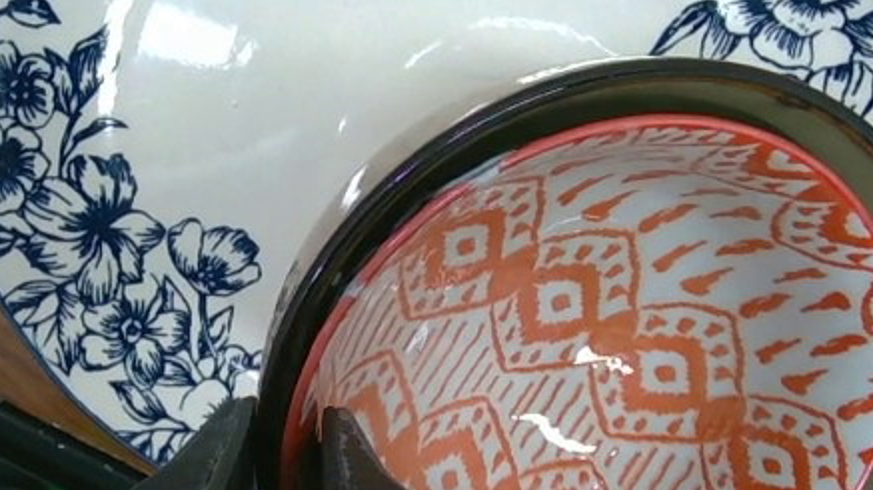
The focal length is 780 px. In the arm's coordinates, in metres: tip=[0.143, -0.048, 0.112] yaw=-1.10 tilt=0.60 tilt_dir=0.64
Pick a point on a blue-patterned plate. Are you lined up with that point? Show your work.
Blue-patterned plate: pixel (204, 3)
Going straight down, the gripper lands at: (287, 423)
Error right in the image ~ -0.028 m
Error up in the image ~ 0.082 m
Image right, in the arm's axes = (cos(yaw), sin(yaw)) = (cos(-1.10), sin(-1.10)) = (0.454, -0.891)
Image up, in the arm's axes = (-sin(yaw), cos(yaw)) = (0.891, 0.454)
Move = error right * image right + error up * image up = -0.028 * (0.454, -0.891) + 0.082 * (0.891, 0.454) = (0.060, 0.062) m
New position = tip + move = (0.143, -0.048) + (0.060, 0.062) = (0.203, 0.014) m
Distance to move = sqrt(0.060**2 + 0.062**2) = 0.086 m
Lined up (within 0.02 m)? 0.086 >= 0.02, so no
